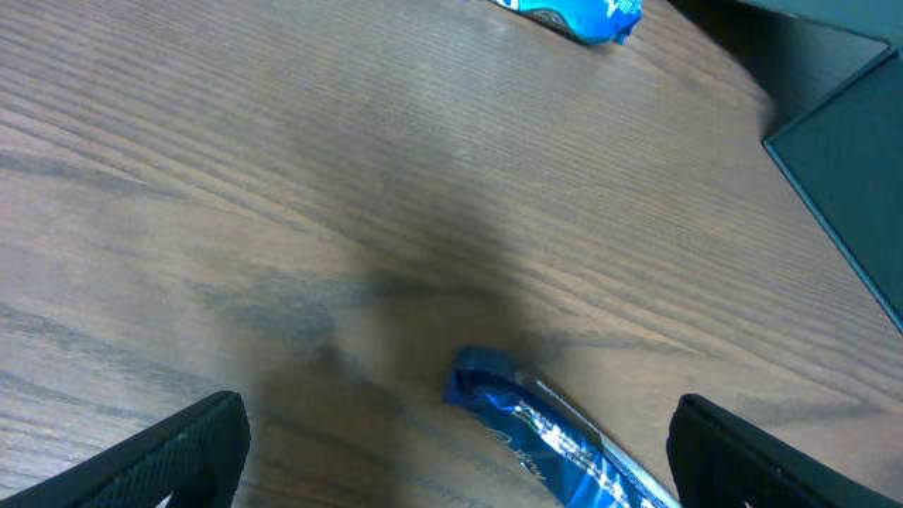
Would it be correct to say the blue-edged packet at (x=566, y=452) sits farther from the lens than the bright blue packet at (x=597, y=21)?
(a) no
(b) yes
(a) no
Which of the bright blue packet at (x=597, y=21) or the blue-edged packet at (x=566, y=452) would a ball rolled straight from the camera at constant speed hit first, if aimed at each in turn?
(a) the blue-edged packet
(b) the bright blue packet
(a) the blue-edged packet
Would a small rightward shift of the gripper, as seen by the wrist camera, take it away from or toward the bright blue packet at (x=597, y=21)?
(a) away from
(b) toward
(b) toward
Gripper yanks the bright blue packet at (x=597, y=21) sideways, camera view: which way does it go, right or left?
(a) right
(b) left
(b) left
